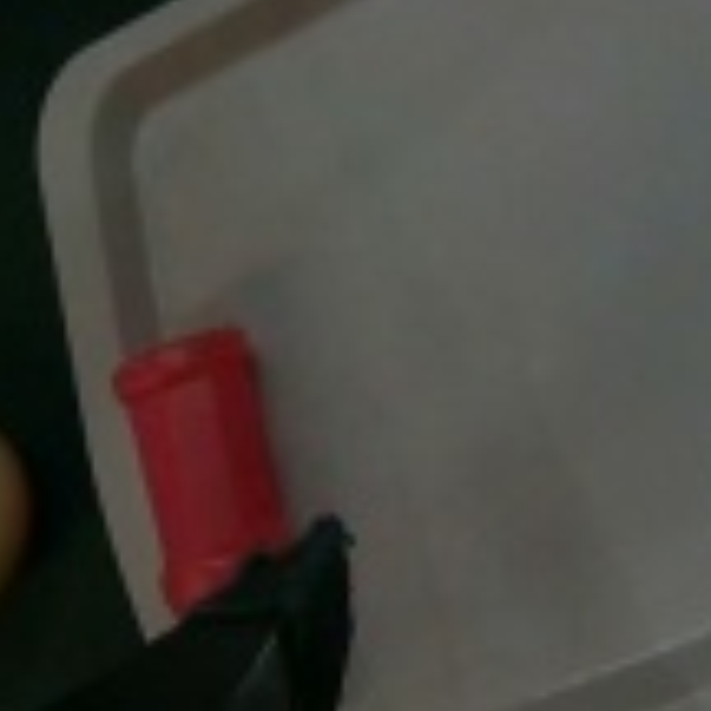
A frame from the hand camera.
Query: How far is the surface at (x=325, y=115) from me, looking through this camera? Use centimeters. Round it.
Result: approximately 24 cm
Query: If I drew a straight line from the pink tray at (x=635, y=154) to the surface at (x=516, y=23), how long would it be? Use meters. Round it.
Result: approximately 0.03 m
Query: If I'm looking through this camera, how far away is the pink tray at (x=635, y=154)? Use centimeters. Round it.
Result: approximately 22 cm
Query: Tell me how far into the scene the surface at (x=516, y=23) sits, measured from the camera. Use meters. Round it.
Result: approximately 0.23 m
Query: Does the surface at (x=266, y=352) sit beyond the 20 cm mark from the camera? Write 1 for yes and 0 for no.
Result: 1
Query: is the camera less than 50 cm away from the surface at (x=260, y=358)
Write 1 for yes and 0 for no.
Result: 1
